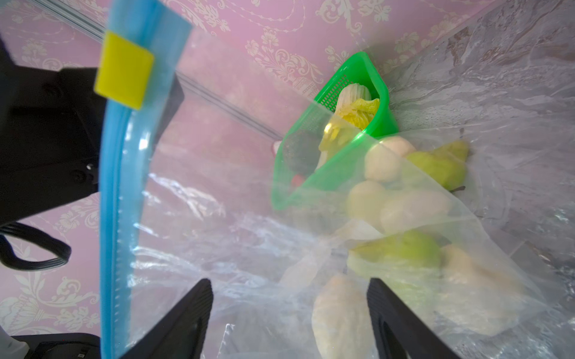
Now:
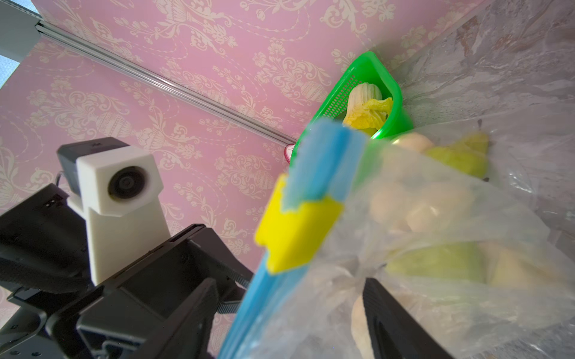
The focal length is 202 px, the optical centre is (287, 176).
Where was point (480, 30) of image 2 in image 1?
[470, 41]
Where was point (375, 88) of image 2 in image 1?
[365, 89]
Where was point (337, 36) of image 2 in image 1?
[332, 33]
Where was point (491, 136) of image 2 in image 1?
[472, 146]
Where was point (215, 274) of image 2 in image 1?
moved
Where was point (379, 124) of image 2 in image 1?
[365, 124]
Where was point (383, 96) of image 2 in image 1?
[371, 98]
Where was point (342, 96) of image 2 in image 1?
[332, 95]
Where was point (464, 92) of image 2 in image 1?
[450, 100]
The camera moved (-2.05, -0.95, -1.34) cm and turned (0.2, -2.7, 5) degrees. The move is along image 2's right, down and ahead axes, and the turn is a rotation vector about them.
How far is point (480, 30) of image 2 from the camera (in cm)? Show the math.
Same point in image 1: (470, 41)
Lens distortion: small, but non-square pixels can throw off triangulation
Depth ≈ 34.9 cm
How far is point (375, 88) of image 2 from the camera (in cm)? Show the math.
Same point in image 1: (365, 89)
Lens distortion: small, but non-square pixels can throw off triangulation
Depth ≈ 48.4 cm
